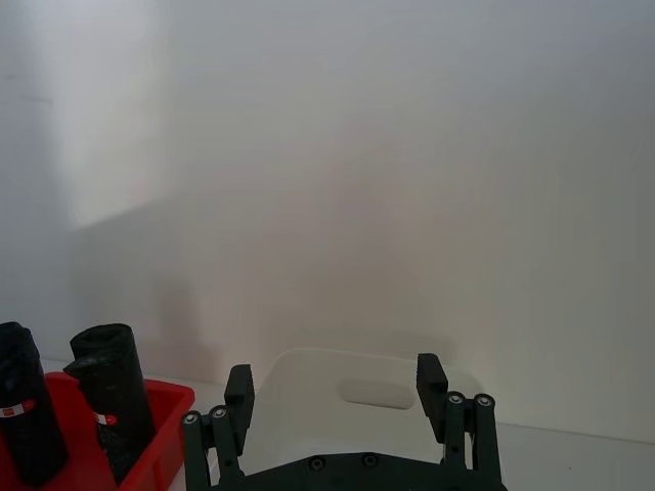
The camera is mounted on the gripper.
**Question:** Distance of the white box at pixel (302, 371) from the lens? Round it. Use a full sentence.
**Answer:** The white box at pixel (302, 371) sits 41cm from the camera.

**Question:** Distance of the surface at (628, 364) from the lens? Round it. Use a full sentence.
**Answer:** Relative to the camera, the surface at (628, 364) sits at a depth of 41cm.

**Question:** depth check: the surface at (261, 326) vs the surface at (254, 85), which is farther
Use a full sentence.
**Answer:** Between the surface at (261, 326) and the surface at (254, 85), the more distant from the lens is the surface at (261, 326).

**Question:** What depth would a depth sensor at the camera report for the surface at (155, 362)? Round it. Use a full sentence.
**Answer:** The range from the camera to the surface at (155, 362) is 54cm.

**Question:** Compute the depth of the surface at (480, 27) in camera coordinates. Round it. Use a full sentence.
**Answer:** Measured from the camera, the surface at (480, 27) is 34cm away.

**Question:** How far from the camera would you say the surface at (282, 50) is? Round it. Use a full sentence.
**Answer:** The distance between the lens and the surface at (282, 50) is 38cm.

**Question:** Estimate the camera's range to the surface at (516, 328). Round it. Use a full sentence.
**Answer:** The range from the camera to the surface at (516, 328) is 42cm.

